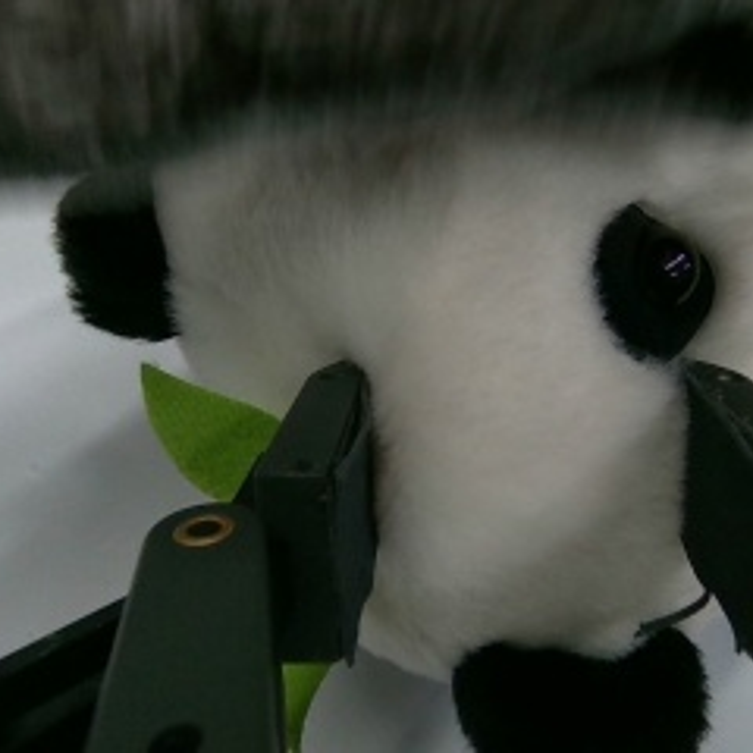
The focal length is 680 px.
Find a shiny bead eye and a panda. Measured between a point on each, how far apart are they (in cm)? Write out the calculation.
Shiny bead eye: at (651, 268), depth: about 8.2 cm
Panda: at (525, 258), depth: about 7.8 cm
Gap across the image: about 1.6 cm
Depth gap = 8.2 - 7.8 = 0.4 cm
Distance = sqrt(gap across the image^2 + depth gap^2) = sqrt(1.6^2 + 0.4^2) = 1.6 cm
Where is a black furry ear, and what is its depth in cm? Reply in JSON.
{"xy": [111, 243], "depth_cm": 10.9}
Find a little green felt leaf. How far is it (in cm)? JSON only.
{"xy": [211, 431], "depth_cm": 11.2}
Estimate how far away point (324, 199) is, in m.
0.09
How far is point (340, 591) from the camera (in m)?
0.07
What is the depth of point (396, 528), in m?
0.08
